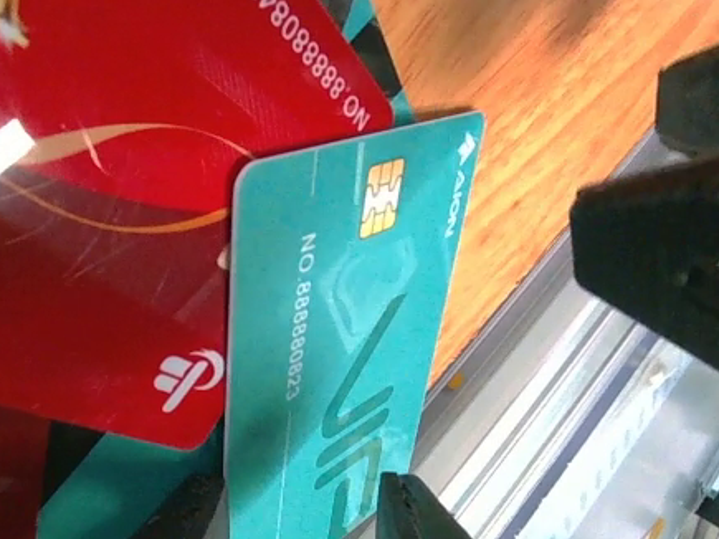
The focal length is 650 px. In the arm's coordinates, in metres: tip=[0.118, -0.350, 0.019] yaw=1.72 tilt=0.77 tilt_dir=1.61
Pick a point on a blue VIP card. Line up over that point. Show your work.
Blue VIP card: pixel (347, 225)
Where the gripper would land: (263, 476)
Gap right in the picture ≈ 0.016 m
Gap up in the picture ≈ 0.038 m
Picture right, in the arm's axes = (cos(yaw), sin(yaw)) = (cos(1.72), sin(1.72)) = (-0.149, 0.989)
Picture up, in the arm's axes = (-sin(yaw), cos(yaw)) = (-0.989, -0.149)
Move = gap right × picture right + gap up × picture up = 0.016 × (-0.149, 0.989) + 0.038 × (-0.989, -0.149) = (-0.040, 0.010) m
Target = tip + move = (0.118, -0.350) + (-0.040, 0.010) = (0.078, -0.340) m
Distance to move = √((-0.040)² + 0.010²) = 0.041 m
Already lined up (within 0.02 m)? 0.041 ≥ 0.02, so no
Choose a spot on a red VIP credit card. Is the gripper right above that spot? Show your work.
Red VIP credit card: pixel (28, 81)
Where the gripper would land: (263, 476)
Gap right in the picture ≈ -0.025 m
Gap up in the picture ≈ 0.064 m
Picture right, in the arm's axes = (cos(yaw), sin(yaw)) = (cos(1.72), sin(1.72)) = (-0.149, 0.989)
Picture up, in the arm's axes = (-sin(yaw), cos(yaw)) = (-0.989, -0.149)
Move = gap right × picture right + gap up × picture up = -0.025 × (-0.149, 0.989) + 0.064 × (-0.989, -0.149) = (-0.060, -0.034) m
Target = tip + move = (0.118, -0.350) + (-0.060, -0.034) = (0.058, -0.384) m
Distance to move = √((-0.060)² + (-0.034)²) = 0.069 m
Lined up (within 0.02 m)? 0.069 ≥ 0.02, so no
